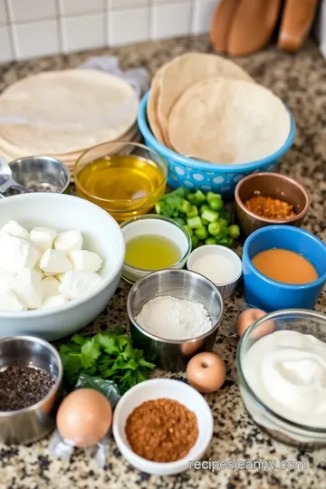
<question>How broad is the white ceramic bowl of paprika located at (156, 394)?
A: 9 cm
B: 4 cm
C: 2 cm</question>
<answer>A: 9 cm</answer>
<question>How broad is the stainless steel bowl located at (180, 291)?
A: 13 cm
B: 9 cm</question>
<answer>B: 9 cm</answer>
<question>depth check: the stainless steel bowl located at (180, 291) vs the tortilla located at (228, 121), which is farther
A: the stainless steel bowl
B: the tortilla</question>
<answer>B: the tortilla</answer>
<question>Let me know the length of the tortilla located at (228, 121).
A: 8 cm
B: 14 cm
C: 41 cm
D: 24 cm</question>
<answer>B: 14 cm</answer>
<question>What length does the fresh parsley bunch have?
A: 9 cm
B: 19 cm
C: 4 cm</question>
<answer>A: 9 cm</answer>
